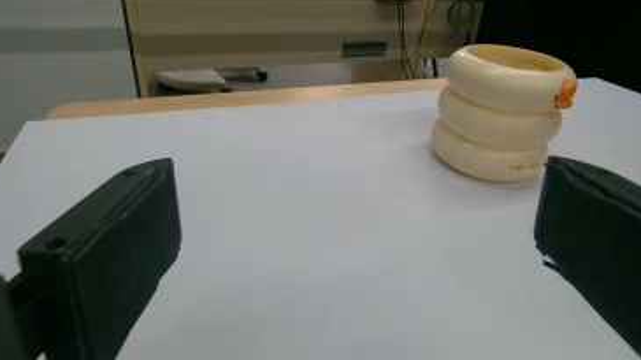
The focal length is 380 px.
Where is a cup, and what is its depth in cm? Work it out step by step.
Position in the image: (499, 109)
Edge pixels: (440, 98), (559, 128)
Apparent size = √((559 − 440)² + (128 − 98)²) = 123 px
Physical size ≈ 9.7 cm
Depth = focal length × physical size ÷ apparent size = 380 × 9.7 ÷ 123 = 30.0 cm
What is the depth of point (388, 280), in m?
0.229
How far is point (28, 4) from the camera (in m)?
1.132
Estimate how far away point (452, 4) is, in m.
1.666
